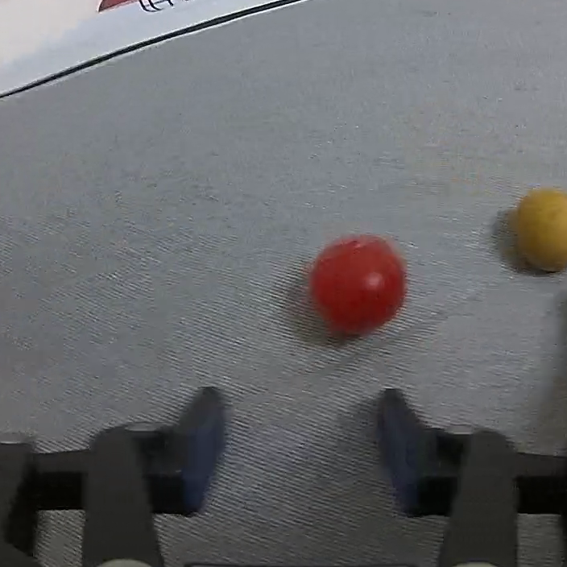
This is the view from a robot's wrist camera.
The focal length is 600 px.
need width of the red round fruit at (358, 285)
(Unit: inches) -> 1.2
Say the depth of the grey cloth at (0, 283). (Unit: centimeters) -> 20.8
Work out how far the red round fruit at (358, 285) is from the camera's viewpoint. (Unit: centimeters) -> 17.6
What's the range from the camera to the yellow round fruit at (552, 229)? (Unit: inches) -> 7.5
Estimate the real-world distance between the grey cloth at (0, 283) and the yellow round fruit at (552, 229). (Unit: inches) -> 7.9
